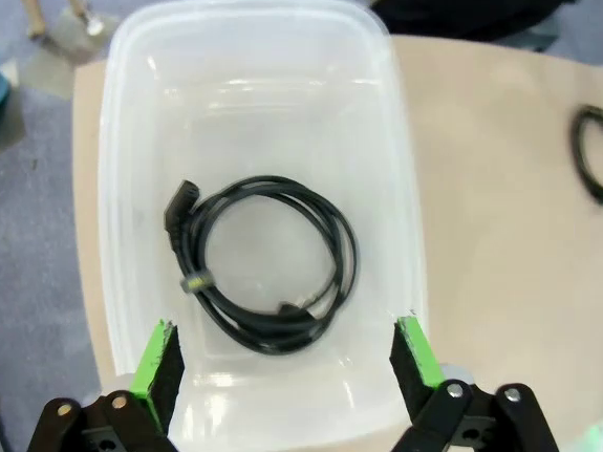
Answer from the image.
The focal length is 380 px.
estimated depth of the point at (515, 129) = 16.7 inches.
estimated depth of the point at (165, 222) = 11.9 inches.
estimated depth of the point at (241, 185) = 12.5 inches.
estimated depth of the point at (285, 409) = 13.5 inches.
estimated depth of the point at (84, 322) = 43.2 inches.
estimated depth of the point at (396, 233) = 10.6 inches.
